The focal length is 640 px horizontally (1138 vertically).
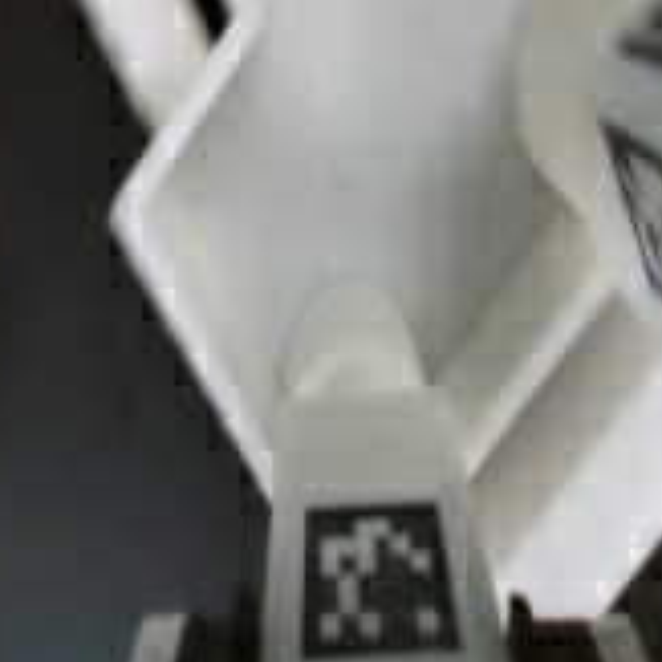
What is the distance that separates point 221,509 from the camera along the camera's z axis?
0.167 meters

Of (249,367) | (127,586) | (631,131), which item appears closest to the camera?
(631,131)

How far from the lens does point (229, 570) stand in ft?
0.557

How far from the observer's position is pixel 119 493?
164 millimetres

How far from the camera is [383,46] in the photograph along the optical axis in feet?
0.484

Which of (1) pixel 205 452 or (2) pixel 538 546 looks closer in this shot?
(2) pixel 538 546

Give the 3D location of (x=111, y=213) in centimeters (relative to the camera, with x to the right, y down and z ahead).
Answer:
(-5.1, -1.6, 15.1)

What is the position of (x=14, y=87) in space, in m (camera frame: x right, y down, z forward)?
(-0.071, -0.031, 0.145)

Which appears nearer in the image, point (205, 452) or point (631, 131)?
point (631, 131)

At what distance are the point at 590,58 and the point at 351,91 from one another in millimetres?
57

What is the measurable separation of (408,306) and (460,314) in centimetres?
1.4

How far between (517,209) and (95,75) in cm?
10.1

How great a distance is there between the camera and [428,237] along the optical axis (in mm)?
156

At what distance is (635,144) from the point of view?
9.5cm

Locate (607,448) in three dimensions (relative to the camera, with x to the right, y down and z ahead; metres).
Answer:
(0.060, 0.014, 0.138)

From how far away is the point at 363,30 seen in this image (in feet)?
0.481

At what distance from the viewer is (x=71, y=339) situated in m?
0.156

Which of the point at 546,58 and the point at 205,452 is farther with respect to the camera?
the point at 205,452

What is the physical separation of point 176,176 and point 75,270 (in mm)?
28

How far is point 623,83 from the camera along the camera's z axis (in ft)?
0.318

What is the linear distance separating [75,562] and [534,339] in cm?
11.8

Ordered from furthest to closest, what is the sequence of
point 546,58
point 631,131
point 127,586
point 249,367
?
point 127,586, point 249,367, point 546,58, point 631,131

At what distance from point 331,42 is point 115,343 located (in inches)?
2.60
